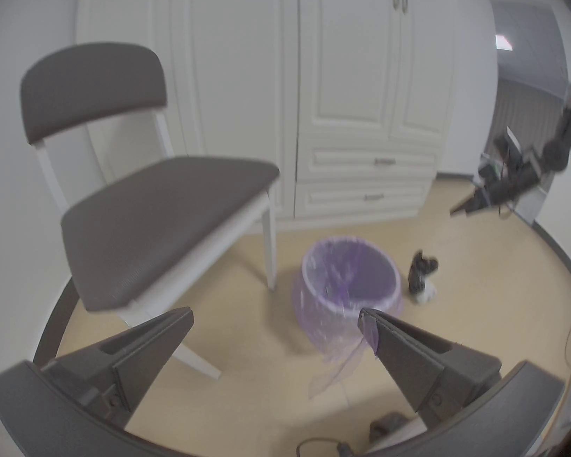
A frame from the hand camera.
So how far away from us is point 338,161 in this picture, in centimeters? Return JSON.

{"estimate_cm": 69.2}

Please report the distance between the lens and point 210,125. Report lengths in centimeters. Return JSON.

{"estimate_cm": 52.7}

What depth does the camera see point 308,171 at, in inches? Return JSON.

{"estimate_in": 27.5}

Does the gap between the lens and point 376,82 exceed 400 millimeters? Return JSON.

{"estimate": true}

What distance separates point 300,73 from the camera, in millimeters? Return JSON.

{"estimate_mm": 474}

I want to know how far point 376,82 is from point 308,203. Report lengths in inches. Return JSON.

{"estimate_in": 22.1}

